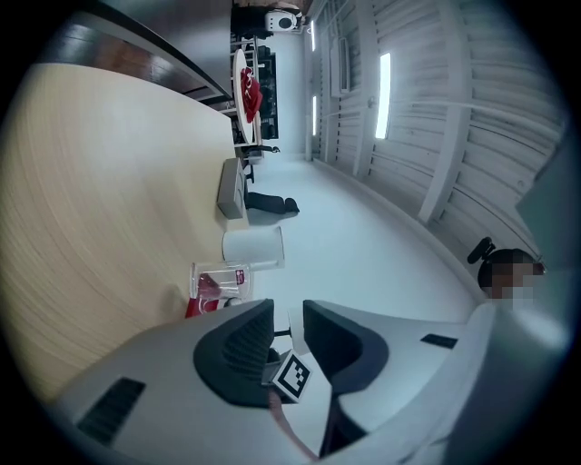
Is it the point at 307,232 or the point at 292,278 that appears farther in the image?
the point at 307,232

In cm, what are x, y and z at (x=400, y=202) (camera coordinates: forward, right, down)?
(180.9, 179.2, -44.4)

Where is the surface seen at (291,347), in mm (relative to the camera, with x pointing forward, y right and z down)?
(643, 23, 666)

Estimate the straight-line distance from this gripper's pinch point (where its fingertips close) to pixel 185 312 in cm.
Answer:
28.0

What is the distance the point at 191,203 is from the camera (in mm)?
312

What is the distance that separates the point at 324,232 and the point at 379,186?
1.842 meters

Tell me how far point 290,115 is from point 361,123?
341.8 centimetres

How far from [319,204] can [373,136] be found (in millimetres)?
2038

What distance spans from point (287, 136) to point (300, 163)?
1269 mm

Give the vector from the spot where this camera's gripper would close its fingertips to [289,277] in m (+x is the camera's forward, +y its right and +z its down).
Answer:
(0.947, 0.003, 0.322)

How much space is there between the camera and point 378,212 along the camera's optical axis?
5.953ft

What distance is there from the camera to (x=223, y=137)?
557mm

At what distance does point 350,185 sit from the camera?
274.4 cm

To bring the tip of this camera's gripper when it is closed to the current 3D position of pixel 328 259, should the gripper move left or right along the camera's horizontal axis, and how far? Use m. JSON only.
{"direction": "right", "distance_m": 0.353}

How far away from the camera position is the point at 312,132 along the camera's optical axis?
4301 millimetres

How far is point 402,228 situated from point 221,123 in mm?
2117

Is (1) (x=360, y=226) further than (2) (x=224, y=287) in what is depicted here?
Yes

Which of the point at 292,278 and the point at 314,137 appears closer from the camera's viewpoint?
the point at 292,278

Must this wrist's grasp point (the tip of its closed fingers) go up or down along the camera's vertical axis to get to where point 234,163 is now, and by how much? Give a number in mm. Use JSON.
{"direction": "up", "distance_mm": 349}

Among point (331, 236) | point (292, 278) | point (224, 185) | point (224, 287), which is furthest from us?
point (331, 236)

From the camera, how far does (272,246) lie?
0.525m

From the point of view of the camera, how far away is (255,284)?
3.303 feet

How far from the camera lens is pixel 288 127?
4.667m

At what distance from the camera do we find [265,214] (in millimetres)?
1847

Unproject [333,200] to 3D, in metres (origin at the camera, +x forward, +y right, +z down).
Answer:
(2.162, 0.747, -0.487)

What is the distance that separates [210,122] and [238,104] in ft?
2.554

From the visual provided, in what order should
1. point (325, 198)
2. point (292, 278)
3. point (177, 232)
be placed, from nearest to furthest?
1. point (177, 232)
2. point (292, 278)
3. point (325, 198)
